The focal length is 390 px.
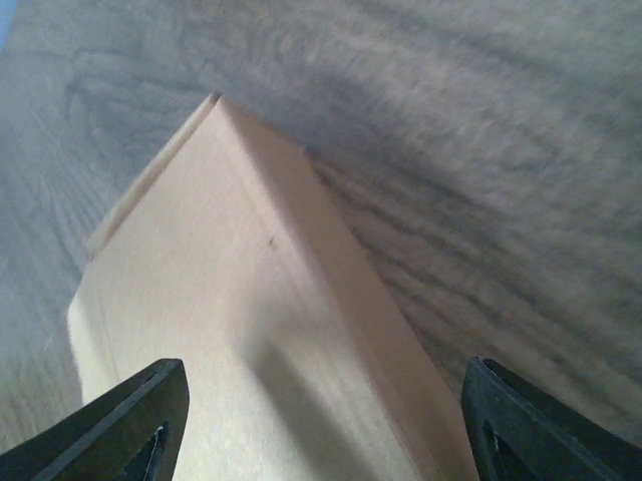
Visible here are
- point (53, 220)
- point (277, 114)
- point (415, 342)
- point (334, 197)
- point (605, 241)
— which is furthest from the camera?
point (53, 220)

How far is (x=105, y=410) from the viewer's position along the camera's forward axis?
6.5cm

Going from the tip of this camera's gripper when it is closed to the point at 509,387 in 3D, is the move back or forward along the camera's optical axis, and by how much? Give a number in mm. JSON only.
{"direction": "back", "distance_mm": 21}

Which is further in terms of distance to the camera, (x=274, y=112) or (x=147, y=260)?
(x=274, y=112)

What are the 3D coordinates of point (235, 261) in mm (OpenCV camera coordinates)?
(-25, 6, 118)

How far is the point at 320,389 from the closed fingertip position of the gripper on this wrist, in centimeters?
0.6

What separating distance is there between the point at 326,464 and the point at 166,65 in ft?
0.814

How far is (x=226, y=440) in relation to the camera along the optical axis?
11.6 cm

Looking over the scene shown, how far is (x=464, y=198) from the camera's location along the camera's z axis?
13.3 cm

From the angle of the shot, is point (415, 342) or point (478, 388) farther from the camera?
point (415, 342)

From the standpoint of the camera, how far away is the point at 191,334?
127 millimetres

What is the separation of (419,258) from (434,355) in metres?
0.034

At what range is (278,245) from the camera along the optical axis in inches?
4.34

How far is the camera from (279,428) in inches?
4.16

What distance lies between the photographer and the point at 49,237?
31.5 cm

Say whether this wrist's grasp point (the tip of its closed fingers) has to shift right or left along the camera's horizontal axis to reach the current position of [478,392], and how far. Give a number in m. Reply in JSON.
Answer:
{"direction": "right", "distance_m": 0.034}

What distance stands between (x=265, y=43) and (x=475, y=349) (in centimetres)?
17.3

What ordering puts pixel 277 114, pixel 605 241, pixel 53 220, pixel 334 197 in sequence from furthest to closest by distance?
pixel 53 220 > pixel 277 114 > pixel 334 197 > pixel 605 241

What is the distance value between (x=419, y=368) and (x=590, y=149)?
0.271ft

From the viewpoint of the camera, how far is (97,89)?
29.9cm

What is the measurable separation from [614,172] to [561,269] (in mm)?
31

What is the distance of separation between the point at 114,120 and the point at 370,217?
8.73 inches

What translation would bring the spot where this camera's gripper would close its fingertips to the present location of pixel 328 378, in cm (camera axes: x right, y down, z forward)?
(0.1, 0.0, 0.3)

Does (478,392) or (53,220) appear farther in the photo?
(53,220)

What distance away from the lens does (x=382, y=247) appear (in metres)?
0.148

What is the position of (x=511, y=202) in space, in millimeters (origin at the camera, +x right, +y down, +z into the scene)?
(62, -12, 125)

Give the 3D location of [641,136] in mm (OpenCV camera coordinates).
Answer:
(90, -29, 108)
